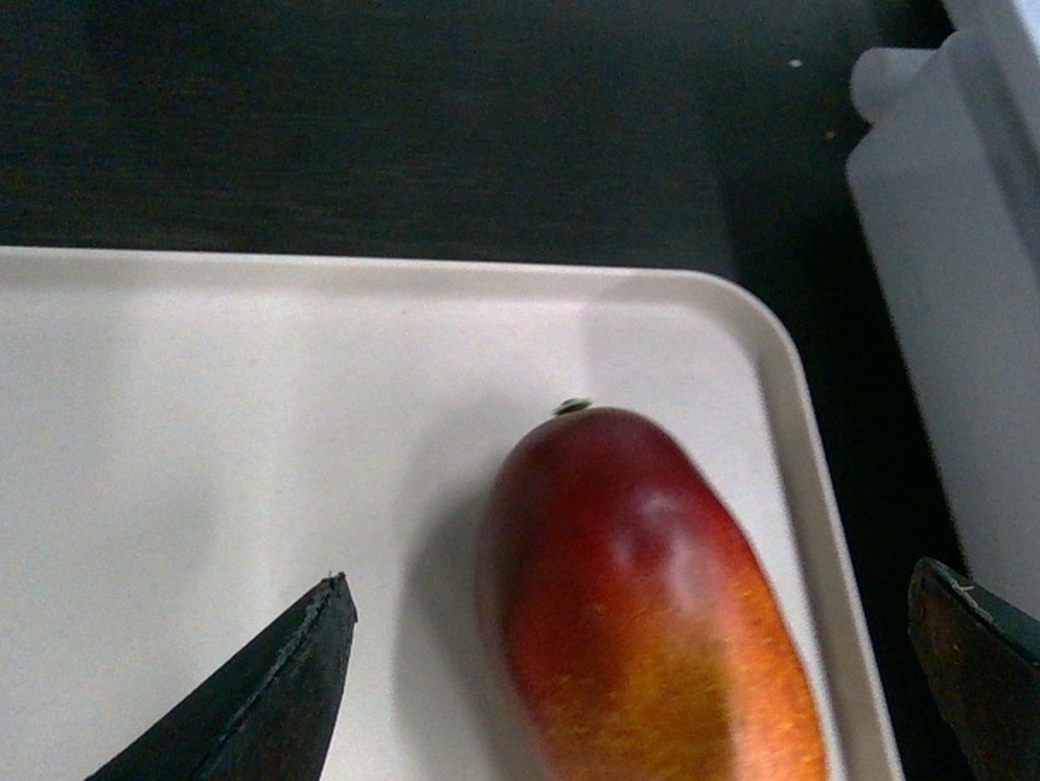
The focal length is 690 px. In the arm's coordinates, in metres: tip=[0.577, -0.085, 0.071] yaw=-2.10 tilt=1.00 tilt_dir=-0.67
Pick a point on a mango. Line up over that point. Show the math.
Mango: pixel (645, 621)
Spot straight below the gripper: (583, 622)
Offset right in the image ≈ 0.010 m
Offset up in the image ≈ 0.000 m
Image right, in the arm's axes = (cos(yaw), sin(yaw)) = (cos(-2.10), sin(-2.10)) = (-0.505, -0.863)
Image up, in the arm's axes = (-sin(yaw), cos(yaw)) = (0.863, -0.505)
Move = offset right × image right + offset up × image up = 0.010 × (-0.505, -0.863) + 0.000 × (0.863, -0.505) = (-0.005, -0.009) m
Goal = tip + move = (0.577, -0.085) + (-0.005, -0.009) = (0.572, -0.094) m
Length of the move = √((-0.005)² + (-0.009)²) = 0.010 m
Lined up before moving (within 0.02 m)? 0.010 < 0.02, so yes
